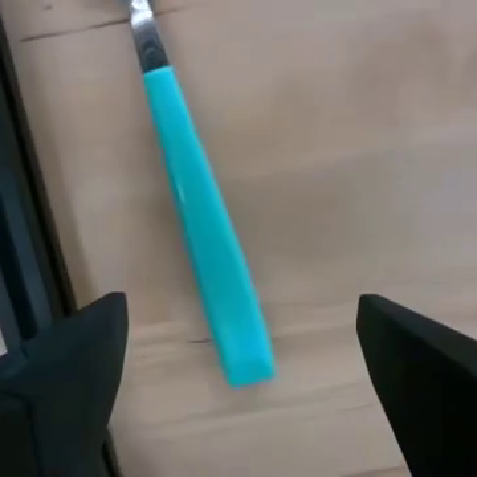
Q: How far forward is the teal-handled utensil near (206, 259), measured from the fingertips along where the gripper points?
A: 1.5 inches
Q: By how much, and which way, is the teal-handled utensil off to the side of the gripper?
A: left by 0.5 inches
